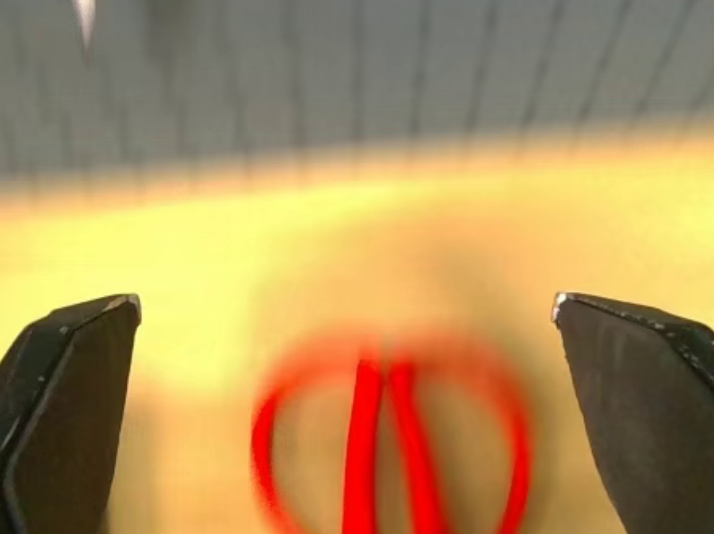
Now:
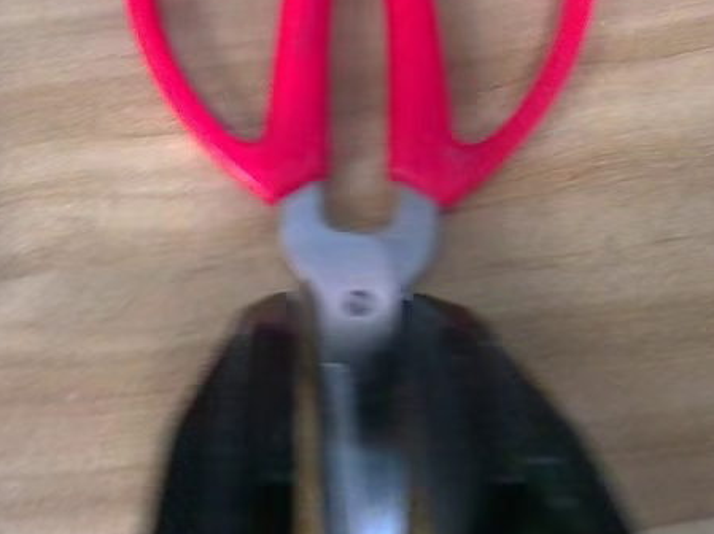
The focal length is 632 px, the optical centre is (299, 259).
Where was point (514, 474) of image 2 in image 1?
out of view
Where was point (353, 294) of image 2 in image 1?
out of view
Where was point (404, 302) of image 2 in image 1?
out of view
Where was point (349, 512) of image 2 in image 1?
out of view
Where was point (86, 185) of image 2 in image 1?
out of view
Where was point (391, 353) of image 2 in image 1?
out of view
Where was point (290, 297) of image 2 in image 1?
out of view
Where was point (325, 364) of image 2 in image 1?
out of view
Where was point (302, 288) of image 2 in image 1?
out of view
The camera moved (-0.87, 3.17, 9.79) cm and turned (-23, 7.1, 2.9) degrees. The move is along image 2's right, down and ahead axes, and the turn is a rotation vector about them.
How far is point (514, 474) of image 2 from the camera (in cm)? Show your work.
In image 1: out of view, so can't triangulate
Depth by eye ≈ 6.9 cm
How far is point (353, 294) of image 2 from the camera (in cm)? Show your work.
In image 1: out of view, so can't triangulate
Depth by eye ≈ 10.1 cm
